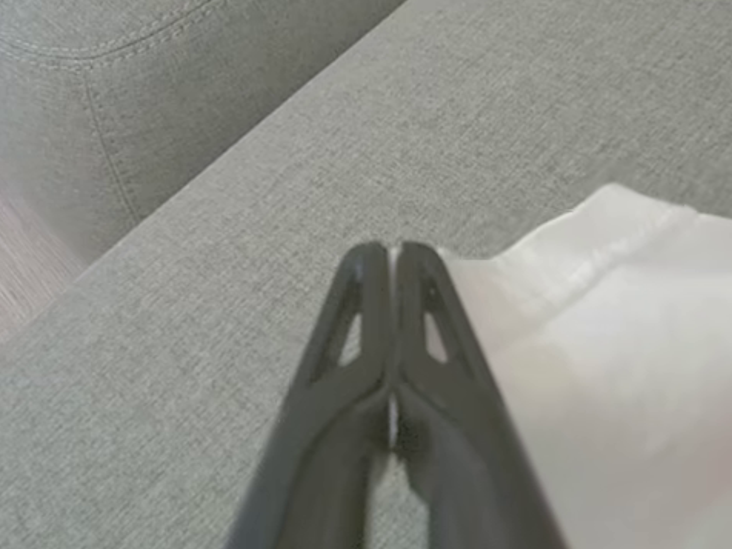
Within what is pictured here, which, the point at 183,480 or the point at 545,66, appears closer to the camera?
the point at 183,480

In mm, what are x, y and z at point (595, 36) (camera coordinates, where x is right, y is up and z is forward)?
(79, 82, 248)

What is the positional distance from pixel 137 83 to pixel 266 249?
0.550 ft

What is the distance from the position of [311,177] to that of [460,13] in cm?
9.3

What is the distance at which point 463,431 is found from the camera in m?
0.075

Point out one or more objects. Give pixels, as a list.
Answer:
- white sleeve (666, 343)

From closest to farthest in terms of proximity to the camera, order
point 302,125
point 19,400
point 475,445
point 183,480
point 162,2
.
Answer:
point 475,445
point 183,480
point 19,400
point 302,125
point 162,2

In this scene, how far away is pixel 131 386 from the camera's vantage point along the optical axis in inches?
8.74

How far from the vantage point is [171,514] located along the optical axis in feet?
0.644

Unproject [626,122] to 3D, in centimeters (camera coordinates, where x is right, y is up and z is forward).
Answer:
(8.0, 4.7, 22.4)

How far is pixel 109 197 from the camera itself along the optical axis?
1.280 feet

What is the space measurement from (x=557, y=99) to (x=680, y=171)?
0.047 meters

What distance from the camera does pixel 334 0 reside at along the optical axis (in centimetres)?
38.3

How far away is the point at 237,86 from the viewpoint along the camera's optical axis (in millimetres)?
373

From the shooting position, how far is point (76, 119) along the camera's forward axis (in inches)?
14.41

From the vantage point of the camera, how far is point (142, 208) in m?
0.393

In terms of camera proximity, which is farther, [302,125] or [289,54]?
[289,54]

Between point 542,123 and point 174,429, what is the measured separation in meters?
0.142
